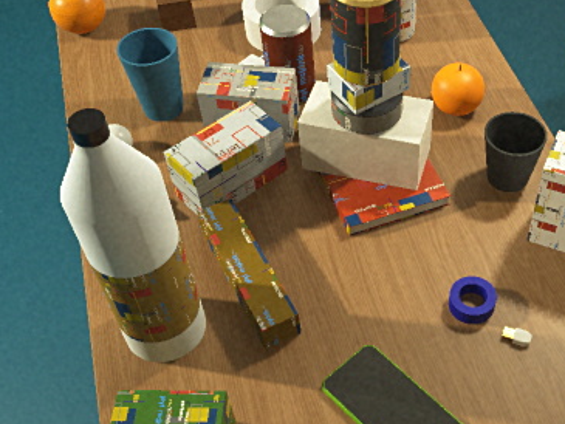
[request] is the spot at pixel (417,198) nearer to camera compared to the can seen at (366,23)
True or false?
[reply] false
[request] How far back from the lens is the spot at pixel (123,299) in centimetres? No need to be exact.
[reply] 80
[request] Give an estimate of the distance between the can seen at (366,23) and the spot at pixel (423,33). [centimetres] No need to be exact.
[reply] 41
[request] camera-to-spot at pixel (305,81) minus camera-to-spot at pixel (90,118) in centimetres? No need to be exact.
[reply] 42
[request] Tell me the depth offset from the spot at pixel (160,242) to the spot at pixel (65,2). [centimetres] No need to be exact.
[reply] 46
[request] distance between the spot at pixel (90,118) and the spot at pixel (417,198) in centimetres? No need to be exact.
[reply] 44
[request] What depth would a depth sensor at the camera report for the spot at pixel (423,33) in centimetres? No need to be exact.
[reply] 122
